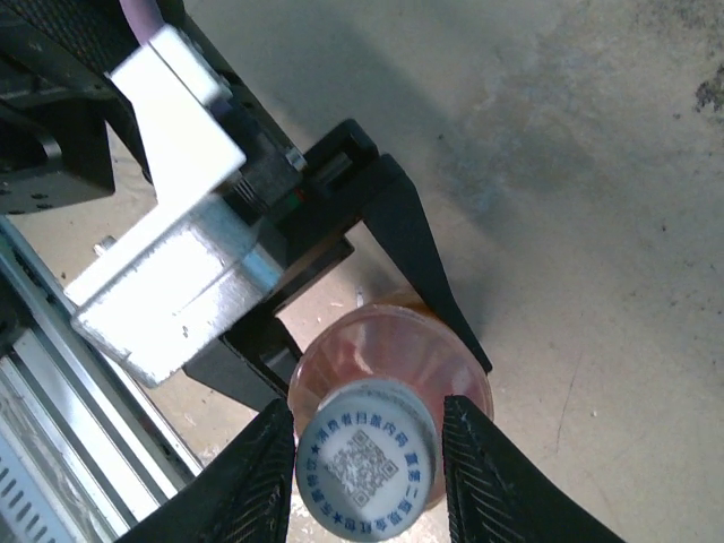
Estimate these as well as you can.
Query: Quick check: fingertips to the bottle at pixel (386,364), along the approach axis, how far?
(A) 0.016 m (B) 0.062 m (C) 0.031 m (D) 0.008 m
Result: (C) 0.031 m
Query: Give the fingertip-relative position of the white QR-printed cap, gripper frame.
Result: 0.000 m to the left, 0.001 m down and 0.010 m back
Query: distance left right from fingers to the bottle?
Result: 0.005 m to the right
